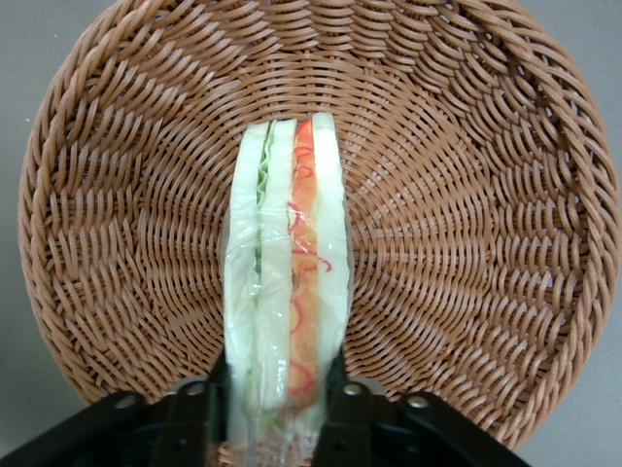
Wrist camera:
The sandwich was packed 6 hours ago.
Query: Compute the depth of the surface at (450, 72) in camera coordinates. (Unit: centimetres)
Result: 18.9 centimetres
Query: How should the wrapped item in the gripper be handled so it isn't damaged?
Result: Hold it gently without squeezing hard, since it looks soft and could get crushed.
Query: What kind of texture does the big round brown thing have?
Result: It has a woven texture, with strands running over and under each other in rings around the center.
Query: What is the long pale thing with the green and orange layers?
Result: A sandwich in clear wrapping
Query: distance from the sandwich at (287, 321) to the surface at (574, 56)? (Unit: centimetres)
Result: 21.5 centimetres
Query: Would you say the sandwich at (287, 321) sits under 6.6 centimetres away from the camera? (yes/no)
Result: No
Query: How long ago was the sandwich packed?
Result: 6 hours ago
